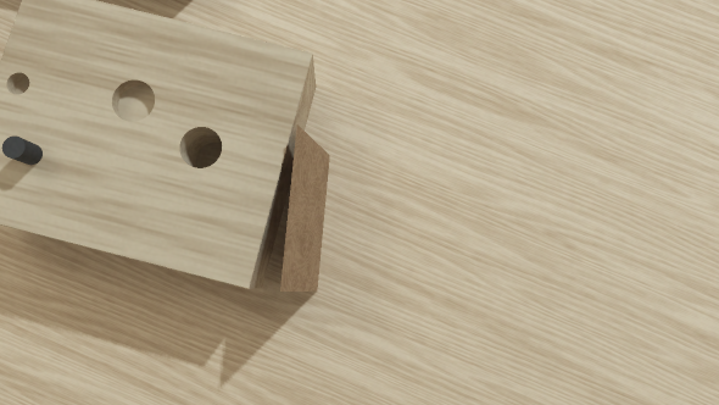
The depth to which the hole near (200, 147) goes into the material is 0.039 meters.
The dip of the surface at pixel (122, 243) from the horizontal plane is 0 deg.
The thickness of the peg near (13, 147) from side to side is 0.013 meters.
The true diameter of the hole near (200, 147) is 0.025 meters.
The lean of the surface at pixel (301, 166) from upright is 13 deg.
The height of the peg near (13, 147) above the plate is 0.019 meters.
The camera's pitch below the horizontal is 82 deg.
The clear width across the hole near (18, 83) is 0.014 meters.
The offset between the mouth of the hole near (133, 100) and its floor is 0.010 meters.
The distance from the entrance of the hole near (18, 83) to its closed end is 0.009 meters.
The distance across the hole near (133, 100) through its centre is 0.025 meters.
